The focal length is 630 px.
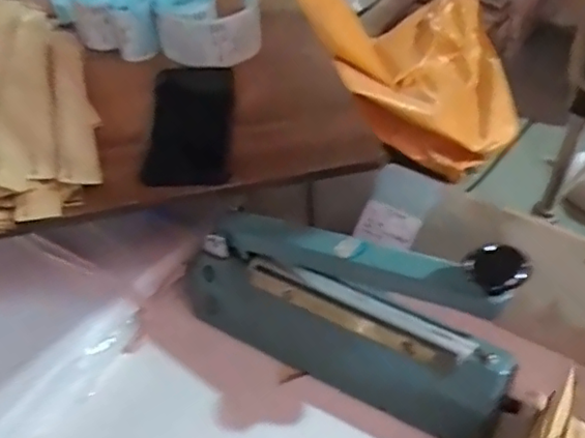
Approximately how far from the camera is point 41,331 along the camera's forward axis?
609mm

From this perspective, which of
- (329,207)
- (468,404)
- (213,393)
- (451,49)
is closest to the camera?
(468,404)

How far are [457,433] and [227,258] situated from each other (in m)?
0.259

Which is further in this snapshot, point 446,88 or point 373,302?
point 446,88

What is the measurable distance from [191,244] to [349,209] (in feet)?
0.550

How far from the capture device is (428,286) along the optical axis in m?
0.487

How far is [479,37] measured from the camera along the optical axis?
1763mm

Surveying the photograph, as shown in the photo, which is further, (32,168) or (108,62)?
(108,62)

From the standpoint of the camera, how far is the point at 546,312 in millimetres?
576

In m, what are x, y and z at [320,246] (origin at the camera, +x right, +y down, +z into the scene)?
(0.024, 0.024, 0.533)

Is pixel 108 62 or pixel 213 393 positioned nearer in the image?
pixel 213 393

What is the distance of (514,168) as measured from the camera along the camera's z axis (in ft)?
4.859

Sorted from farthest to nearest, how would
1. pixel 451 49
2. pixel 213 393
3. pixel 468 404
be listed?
pixel 451 49 > pixel 213 393 > pixel 468 404

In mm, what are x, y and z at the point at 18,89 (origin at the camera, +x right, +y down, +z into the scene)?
(-246, -114, 595)

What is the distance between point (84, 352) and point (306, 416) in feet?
0.687

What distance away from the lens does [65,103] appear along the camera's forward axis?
611 millimetres

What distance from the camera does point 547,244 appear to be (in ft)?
1.787

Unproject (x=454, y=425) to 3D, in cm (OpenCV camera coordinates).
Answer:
(14.2, 18.1, 53.5)

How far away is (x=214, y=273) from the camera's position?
596 mm

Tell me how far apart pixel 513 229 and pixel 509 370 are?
0.407ft

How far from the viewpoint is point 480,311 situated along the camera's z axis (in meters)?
0.459

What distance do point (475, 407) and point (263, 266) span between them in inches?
8.80

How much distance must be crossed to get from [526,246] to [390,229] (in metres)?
0.122
